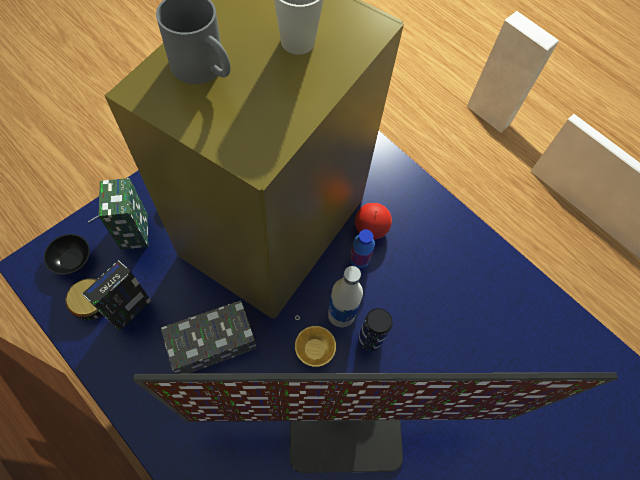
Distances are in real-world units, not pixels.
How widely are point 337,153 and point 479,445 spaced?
0.648m

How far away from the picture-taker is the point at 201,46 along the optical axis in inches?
27.62

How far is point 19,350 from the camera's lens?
4.894 ft

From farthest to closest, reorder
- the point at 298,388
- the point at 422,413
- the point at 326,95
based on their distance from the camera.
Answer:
1. the point at 422,413
2. the point at 326,95
3. the point at 298,388

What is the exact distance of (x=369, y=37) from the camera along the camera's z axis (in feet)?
2.665

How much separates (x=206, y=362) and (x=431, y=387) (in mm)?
541

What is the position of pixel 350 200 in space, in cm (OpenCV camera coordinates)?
(6.7, -8.7, 119.2)

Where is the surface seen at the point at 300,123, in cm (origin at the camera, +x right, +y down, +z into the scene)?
(-2.6, -15.8, 73.7)

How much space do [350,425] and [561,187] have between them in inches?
61.25

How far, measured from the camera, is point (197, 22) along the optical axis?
75.1cm

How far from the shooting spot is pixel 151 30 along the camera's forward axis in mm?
2510

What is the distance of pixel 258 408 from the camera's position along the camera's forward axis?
83.5 centimetres

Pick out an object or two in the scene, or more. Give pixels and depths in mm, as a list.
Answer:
- bowl (315,346): 1143 mm

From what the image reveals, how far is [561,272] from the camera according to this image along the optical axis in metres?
2.072

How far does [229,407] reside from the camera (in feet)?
2.697

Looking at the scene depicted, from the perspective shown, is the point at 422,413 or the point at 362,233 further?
the point at 362,233

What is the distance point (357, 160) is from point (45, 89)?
186.3 centimetres

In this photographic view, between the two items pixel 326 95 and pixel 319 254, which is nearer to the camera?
pixel 326 95
